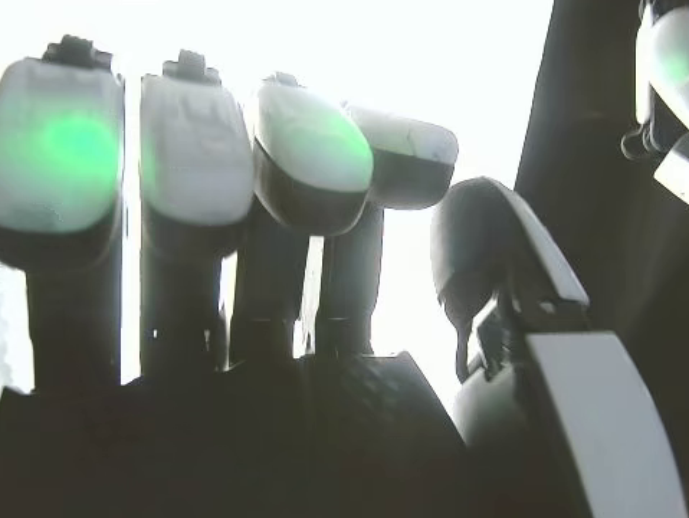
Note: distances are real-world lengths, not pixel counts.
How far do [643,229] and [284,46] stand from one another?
58.0 cm

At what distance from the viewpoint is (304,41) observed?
0.382 m

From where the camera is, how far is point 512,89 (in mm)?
491

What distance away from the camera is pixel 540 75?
0.504 meters

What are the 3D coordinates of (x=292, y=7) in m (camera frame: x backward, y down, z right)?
(-0.366, -0.195, -0.040)

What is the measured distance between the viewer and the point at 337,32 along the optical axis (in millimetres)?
388

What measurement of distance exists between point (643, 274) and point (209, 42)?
695 mm

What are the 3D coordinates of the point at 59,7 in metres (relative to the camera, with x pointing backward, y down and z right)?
(-0.308, -0.169, -0.191)

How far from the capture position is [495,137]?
1.688ft

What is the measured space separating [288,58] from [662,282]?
2.208 feet

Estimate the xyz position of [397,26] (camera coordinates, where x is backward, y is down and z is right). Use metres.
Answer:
(-0.407, -0.200, 0.046)

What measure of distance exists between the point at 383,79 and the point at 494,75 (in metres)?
0.127

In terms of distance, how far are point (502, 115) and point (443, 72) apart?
9.7 centimetres

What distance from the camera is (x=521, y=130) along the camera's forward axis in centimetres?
52.4

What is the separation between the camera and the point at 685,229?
0.670 meters

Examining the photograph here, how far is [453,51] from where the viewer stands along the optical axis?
17.34 inches

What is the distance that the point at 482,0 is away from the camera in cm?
42.8
